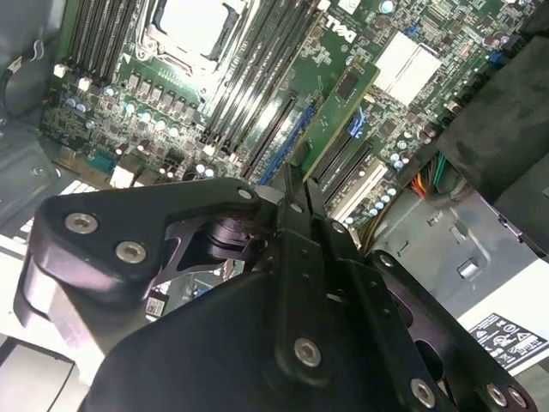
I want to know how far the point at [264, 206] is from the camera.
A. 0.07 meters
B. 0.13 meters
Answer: B
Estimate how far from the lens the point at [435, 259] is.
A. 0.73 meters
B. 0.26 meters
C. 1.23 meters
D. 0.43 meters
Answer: B
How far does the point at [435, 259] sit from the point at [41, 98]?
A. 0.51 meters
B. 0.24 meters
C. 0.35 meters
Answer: C
